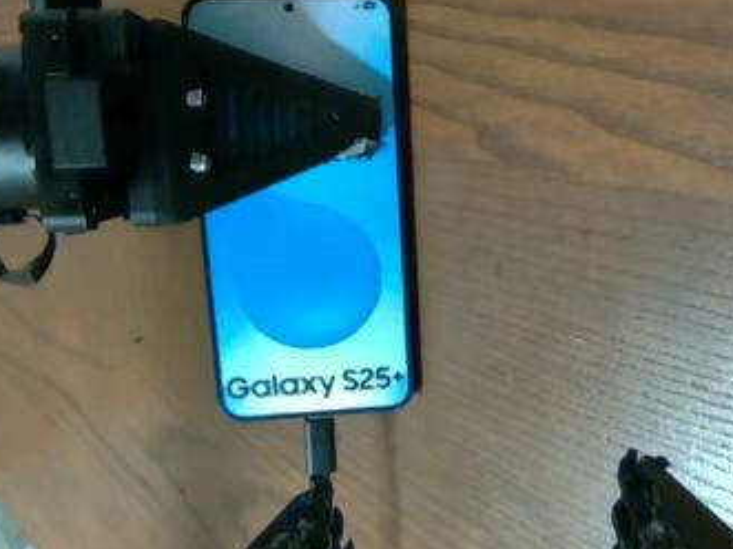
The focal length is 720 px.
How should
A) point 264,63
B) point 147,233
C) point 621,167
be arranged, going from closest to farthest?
point 621,167, point 264,63, point 147,233

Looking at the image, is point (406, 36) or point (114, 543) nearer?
point (406, 36)

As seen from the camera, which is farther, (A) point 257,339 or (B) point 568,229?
(A) point 257,339

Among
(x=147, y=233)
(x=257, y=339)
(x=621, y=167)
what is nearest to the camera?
(x=621, y=167)

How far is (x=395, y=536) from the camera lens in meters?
0.314

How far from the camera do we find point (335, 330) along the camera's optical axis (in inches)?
11.20

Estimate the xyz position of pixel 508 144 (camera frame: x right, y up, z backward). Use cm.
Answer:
(4.8, 4.3, -23.6)

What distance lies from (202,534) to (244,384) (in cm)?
21.6

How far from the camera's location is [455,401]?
0.898 feet

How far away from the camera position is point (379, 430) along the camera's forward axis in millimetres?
311

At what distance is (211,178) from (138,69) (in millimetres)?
40

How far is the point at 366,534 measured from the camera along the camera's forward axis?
32.9cm

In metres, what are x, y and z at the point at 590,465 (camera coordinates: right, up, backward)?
(0.074, -0.063, -0.230)

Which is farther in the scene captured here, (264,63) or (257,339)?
(257,339)

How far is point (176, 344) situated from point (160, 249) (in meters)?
0.057

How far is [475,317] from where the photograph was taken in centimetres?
25.9

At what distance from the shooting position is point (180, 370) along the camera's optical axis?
1.469ft

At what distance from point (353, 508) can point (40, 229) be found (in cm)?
38.4

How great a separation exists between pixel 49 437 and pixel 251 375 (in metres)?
0.450

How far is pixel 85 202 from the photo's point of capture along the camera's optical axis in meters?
0.226

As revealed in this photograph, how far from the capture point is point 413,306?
282mm

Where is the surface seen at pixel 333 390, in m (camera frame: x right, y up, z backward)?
(-0.012, -0.046, -0.290)
